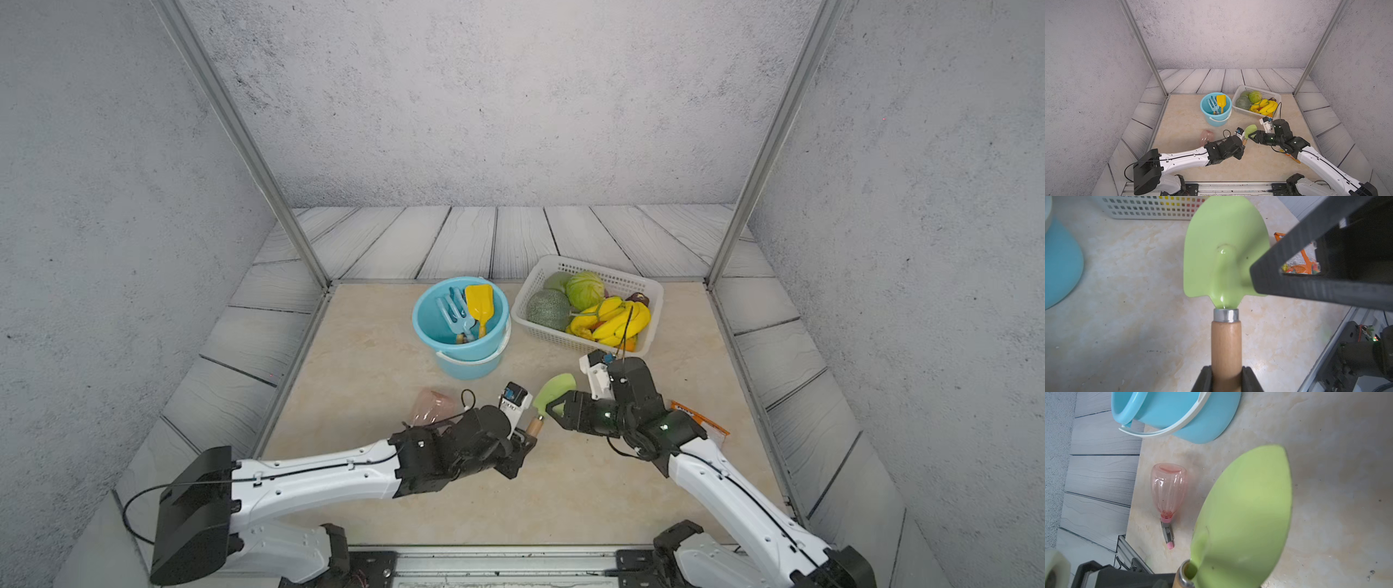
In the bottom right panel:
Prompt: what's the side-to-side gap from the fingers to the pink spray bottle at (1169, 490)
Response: 8.3 cm to the left

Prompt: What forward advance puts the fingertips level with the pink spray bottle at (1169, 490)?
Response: Approximately 23.5 cm

